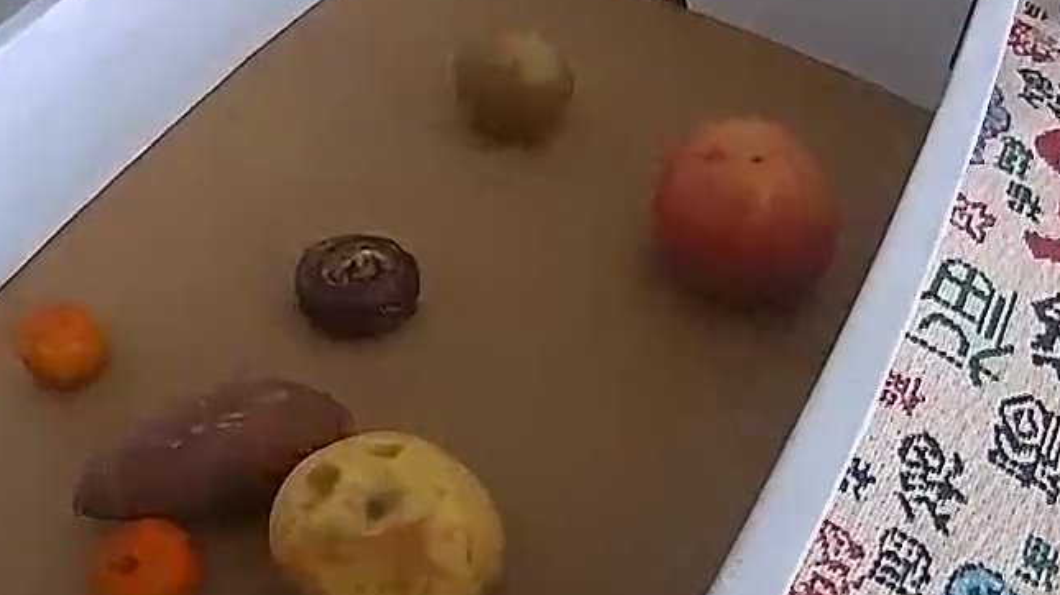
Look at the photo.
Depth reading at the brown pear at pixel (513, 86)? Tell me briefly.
Estimated at 14.8 inches.
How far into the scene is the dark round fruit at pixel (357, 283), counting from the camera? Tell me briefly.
Estimated at 12.9 inches.
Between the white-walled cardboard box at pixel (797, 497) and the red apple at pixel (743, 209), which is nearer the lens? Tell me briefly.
Should be the white-walled cardboard box.
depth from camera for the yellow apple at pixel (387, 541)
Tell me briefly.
Approximately 9.6 inches.
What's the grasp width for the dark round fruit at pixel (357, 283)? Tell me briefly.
About 1.6 inches across.
